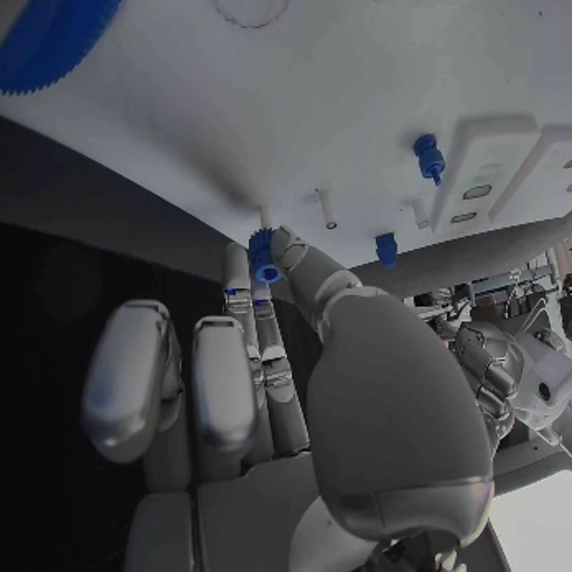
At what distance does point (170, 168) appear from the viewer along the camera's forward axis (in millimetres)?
103

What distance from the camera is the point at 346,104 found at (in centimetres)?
8.6

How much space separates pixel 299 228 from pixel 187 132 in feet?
0.34

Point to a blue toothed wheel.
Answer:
(61,5)

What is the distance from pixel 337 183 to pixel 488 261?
42.6 cm

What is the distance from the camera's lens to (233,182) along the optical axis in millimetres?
122

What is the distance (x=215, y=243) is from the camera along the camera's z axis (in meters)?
0.17

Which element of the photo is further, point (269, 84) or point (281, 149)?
point (281, 149)

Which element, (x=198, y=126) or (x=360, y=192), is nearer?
(x=198, y=126)

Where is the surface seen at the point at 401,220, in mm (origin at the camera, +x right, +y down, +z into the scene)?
(99, -49, 176)

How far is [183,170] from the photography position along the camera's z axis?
106mm

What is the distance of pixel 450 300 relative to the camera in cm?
129.4

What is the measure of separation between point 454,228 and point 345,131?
0.16 metres

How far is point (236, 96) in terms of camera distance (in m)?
0.08

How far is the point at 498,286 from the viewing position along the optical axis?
36.96 inches

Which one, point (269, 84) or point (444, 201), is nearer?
point (269, 84)

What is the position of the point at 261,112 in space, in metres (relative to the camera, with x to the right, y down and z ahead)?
(-0.012, -0.061, 0.088)

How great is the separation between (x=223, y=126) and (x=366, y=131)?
0.221 feet
